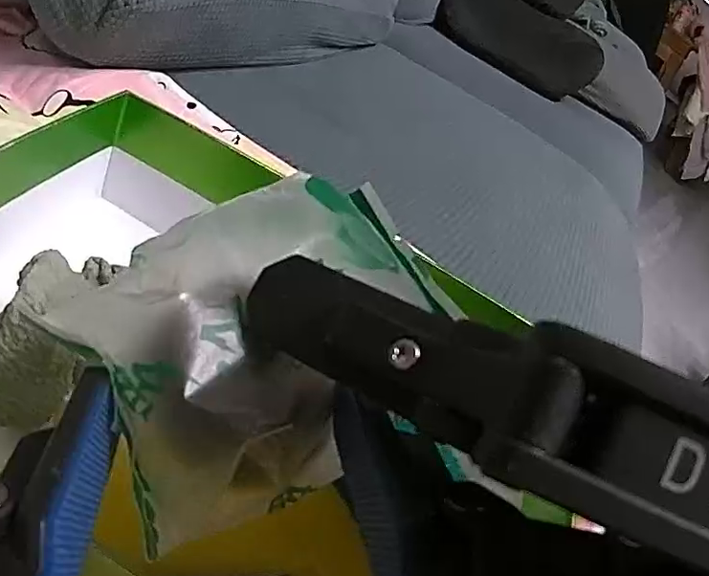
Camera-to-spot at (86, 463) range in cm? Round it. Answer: 9 centimetres
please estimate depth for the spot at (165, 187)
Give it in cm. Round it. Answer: 30 centimetres
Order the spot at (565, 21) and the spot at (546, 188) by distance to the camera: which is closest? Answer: The spot at (546, 188)
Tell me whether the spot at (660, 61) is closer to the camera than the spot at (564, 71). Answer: No
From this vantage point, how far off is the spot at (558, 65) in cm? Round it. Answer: 112 centimetres
